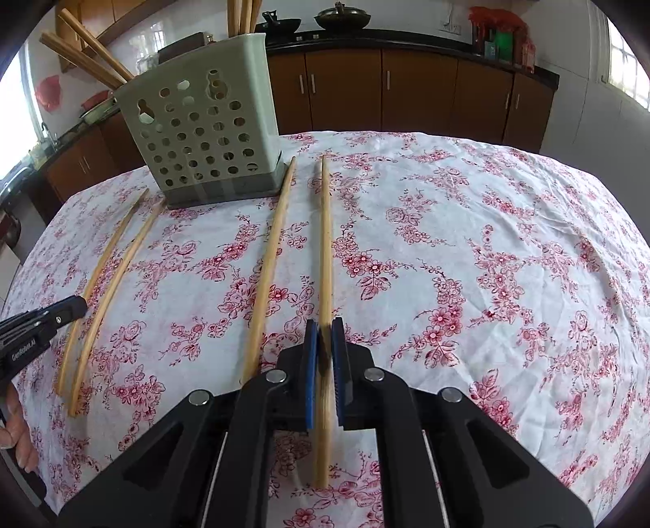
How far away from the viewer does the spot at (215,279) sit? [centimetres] About 15.1 cm
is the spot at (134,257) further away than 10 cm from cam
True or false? True
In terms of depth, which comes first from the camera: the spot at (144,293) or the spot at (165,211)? The spot at (144,293)
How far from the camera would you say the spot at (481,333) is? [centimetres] About 11.4 cm
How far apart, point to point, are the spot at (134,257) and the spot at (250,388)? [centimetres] About 18.4 cm
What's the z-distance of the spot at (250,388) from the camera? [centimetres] About 7.0 cm
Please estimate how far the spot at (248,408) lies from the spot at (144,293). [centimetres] About 14.2 cm
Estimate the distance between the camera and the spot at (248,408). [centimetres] About 6.2 cm
